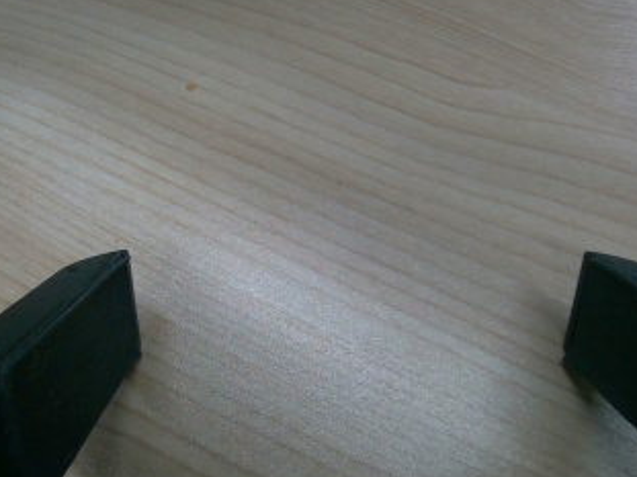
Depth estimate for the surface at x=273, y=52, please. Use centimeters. 13.7 centimeters
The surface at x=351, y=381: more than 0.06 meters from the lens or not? yes
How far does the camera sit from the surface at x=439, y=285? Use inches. 4.1 inches
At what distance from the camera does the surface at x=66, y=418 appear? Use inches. 2.5 inches
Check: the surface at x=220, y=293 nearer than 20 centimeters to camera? yes
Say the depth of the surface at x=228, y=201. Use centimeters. 11.3 centimeters
